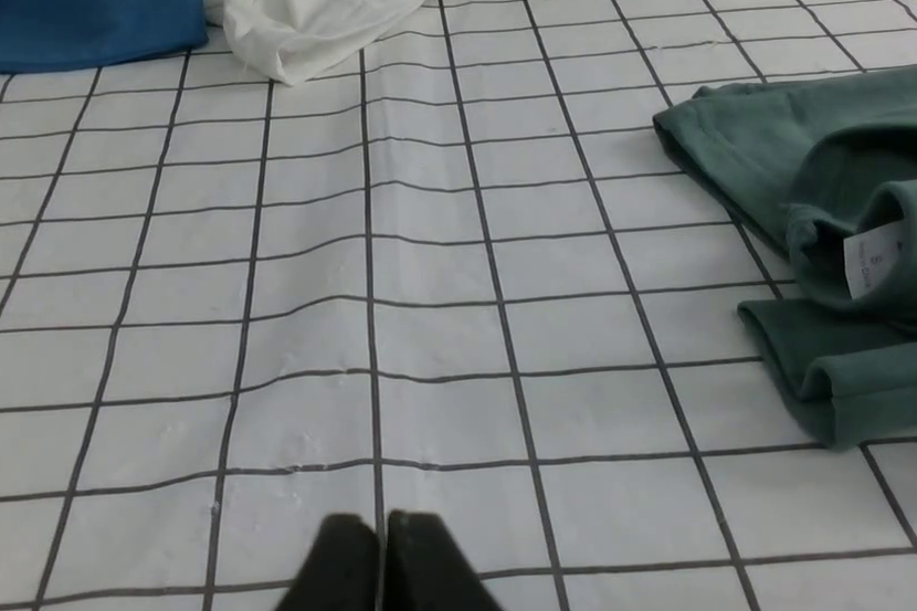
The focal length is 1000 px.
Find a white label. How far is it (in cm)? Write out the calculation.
Position in the image: (872, 260)
Edges: (869, 229), (882, 282)
Span in pixels = √((882 - 869)² + (282 - 229)²) = 55 px
Real span ≈ 1.6 cm
Depth = focal length × real span / span in pixels = 1000 × 1.6 / 55 = 29.1 cm
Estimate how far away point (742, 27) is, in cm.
52.6
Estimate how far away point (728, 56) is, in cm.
49.9
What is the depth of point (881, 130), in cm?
35.7
